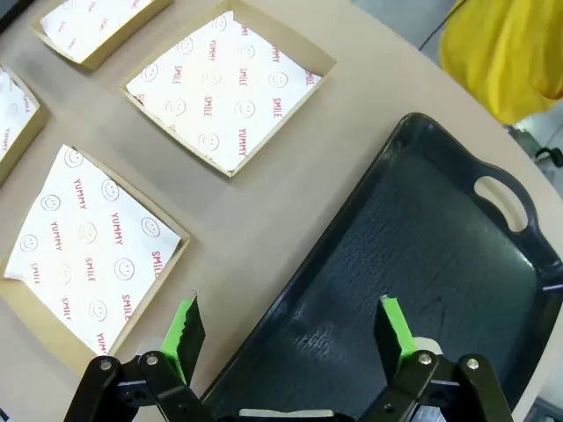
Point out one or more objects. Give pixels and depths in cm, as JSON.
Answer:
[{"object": "black tray", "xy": [440, 238], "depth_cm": 26.8}]

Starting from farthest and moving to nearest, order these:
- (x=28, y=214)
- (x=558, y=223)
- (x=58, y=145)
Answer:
(x=558, y=223) → (x=58, y=145) → (x=28, y=214)

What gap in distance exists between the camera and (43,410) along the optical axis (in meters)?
0.199

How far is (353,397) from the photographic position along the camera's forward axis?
0.771ft

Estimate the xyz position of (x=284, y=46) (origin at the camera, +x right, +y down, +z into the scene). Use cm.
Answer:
(0.2, -16.9, 28.1)

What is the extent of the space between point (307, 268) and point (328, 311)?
41 mm

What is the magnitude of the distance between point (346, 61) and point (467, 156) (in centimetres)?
15.3

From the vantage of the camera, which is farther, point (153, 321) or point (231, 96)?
point (231, 96)

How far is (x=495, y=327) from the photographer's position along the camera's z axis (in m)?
0.264

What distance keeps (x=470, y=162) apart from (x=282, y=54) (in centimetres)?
21.0

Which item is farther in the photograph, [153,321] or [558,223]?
[558,223]

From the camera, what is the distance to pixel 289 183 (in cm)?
26.4

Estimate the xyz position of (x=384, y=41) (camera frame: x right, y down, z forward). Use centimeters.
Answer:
(11.5, -19.9, 30.8)

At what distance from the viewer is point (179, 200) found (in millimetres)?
250

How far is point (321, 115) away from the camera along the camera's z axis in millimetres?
279

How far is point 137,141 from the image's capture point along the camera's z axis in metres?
0.253

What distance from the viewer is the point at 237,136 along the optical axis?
0.866 feet

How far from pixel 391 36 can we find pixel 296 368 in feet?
1.168
